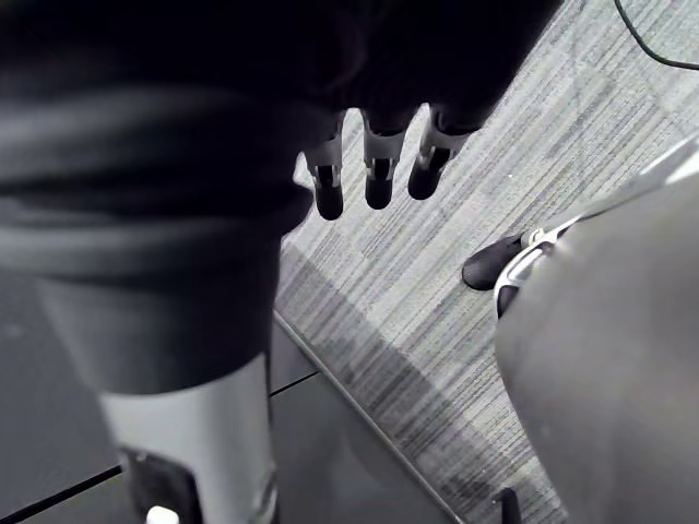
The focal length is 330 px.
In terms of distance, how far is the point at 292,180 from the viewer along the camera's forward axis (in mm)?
62

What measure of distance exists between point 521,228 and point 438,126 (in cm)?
50.7

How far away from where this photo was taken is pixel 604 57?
50.9cm

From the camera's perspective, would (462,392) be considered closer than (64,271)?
No

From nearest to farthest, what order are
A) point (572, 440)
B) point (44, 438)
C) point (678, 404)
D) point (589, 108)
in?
1. point (678, 404)
2. point (572, 440)
3. point (44, 438)
4. point (589, 108)

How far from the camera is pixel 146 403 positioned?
6.3 centimetres

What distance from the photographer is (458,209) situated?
1.938ft

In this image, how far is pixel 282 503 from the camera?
0.24 metres

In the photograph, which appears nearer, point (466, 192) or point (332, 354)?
point (466, 192)

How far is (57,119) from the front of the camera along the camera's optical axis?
4.0 cm

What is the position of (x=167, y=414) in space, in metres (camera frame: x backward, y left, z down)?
(-0.065, 0.034, 0.028)

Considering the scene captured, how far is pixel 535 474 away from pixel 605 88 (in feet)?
2.03

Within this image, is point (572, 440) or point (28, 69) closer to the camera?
point (28, 69)

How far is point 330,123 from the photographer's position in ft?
0.21

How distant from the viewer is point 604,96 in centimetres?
50.7

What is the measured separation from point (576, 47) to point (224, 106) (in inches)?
27.96

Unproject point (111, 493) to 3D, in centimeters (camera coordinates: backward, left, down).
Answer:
(-18.3, 12.7, 12.3)

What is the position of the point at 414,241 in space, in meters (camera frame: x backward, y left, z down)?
(-0.625, -0.141, -0.061)

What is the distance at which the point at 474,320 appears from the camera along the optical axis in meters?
0.57

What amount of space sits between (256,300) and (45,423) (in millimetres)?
214

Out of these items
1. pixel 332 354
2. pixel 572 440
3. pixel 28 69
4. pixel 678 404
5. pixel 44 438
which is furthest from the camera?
pixel 332 354

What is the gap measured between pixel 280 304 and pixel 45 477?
60.2 centimetres

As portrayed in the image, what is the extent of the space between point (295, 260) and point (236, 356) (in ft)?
2.26
